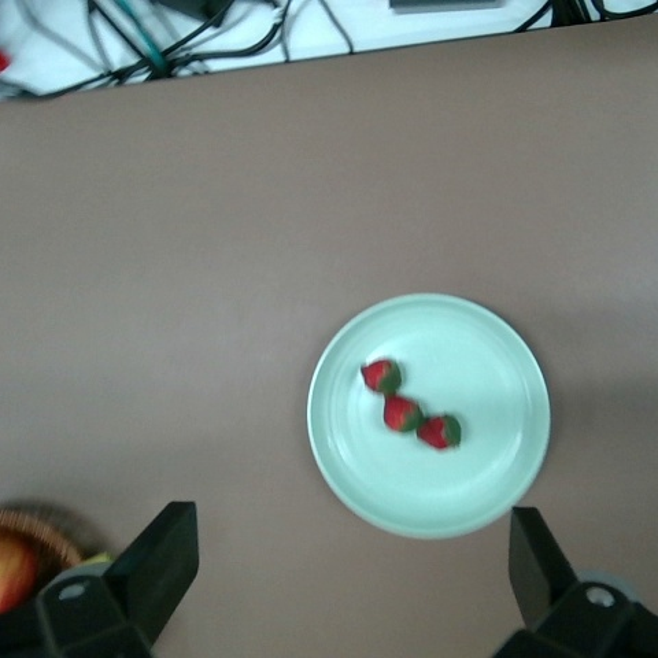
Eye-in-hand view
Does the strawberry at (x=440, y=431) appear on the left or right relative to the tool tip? Right
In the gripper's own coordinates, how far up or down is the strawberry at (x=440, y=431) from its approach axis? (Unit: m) 0.039m down
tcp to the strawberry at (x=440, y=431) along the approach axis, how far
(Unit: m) 0.266m
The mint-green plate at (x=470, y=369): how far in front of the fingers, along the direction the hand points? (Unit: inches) 11.5in
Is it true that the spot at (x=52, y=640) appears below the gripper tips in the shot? Yes
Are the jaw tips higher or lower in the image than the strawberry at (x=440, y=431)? Lower
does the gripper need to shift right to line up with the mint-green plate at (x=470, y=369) Yes
